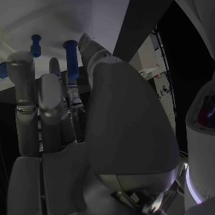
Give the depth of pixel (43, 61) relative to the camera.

5.6 inches

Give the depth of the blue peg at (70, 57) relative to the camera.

4.5 inches

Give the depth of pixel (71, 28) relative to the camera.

3.7 inches

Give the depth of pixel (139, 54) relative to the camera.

52.1 inches

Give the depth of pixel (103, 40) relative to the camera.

5.9 inches

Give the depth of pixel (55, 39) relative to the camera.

4.0 inches

